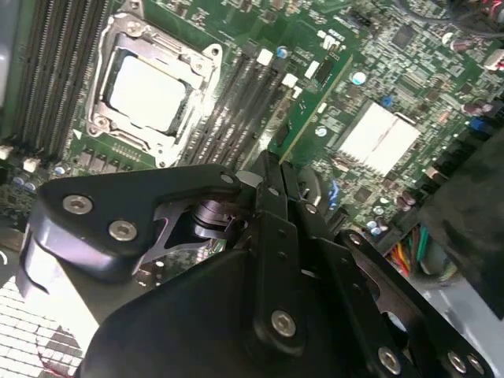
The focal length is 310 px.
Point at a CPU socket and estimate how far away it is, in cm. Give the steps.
Pixel: (153, 82)
Edge pixels: (130, 144), (169, 35)
Apparent size = √((169 − 130)² + (144 − 35)²) = 116 px
Actual size ≈ 8.2 cm
Distance = focal length × actual size / apparent size = 310 × 8.2 / 116 = 21.9 cm
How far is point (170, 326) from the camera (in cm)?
6.1
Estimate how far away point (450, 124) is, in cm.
22.7
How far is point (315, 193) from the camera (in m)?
0.188
